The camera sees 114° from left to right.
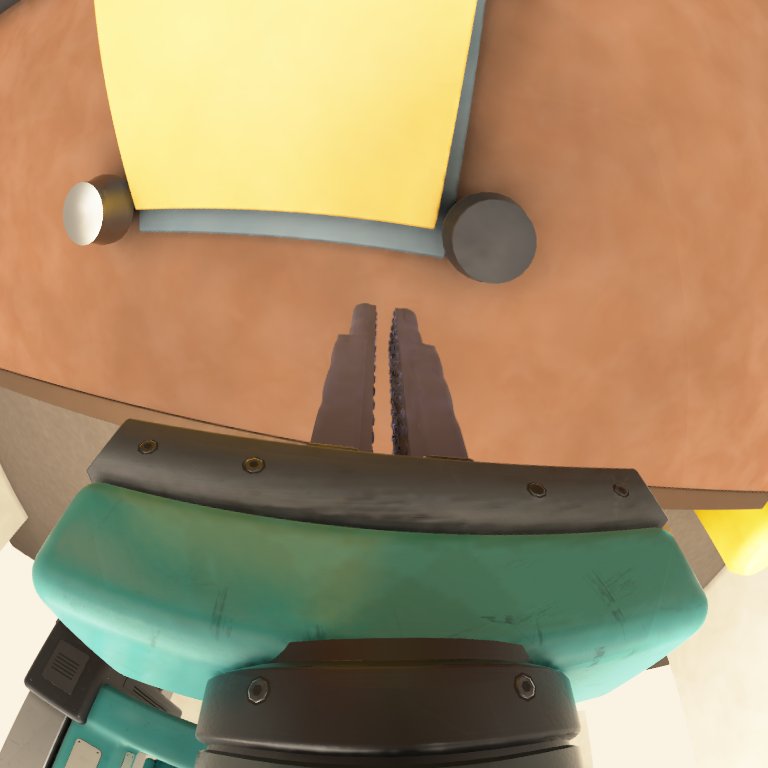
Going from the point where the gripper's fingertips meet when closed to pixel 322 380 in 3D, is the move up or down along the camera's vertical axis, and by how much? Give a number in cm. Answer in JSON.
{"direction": "down", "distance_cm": 2.8}

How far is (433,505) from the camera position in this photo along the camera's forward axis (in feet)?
0.228

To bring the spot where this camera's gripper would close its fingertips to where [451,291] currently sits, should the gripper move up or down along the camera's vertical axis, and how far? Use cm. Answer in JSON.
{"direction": "up", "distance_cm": 2.9}

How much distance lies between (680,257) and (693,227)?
26mm

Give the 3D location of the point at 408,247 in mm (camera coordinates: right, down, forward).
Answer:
(15, -83, 224)

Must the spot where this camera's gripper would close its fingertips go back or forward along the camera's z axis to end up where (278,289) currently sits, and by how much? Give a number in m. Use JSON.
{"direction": "forward", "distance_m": 0.045}

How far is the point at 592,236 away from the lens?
0.703ft

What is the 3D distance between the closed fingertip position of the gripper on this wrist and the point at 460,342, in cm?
7.4

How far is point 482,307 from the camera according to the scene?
0.805 ft

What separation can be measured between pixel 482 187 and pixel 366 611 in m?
0.230

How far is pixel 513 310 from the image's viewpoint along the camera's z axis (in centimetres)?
24.4

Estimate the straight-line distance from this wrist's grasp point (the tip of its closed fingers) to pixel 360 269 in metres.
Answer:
0.057

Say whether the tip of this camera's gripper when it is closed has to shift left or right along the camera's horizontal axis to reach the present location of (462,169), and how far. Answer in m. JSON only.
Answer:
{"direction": "right", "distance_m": 0.048}

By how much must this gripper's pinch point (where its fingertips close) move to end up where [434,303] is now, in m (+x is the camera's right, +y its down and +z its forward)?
(0.034, -0.022, 0.041)

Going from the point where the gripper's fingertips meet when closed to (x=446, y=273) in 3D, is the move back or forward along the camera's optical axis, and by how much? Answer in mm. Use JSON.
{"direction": "forward", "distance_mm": 31}

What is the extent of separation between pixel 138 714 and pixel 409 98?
2.642ft

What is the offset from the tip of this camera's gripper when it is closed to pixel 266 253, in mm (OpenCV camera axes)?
(-78, -56, 34)

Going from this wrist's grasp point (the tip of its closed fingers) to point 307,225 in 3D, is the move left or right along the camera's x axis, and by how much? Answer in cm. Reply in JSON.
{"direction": "left", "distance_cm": 4.7}

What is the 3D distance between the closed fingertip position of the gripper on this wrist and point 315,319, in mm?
72

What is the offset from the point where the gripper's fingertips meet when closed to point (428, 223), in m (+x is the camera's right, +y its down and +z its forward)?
(0.025, -0.058, -0.006)
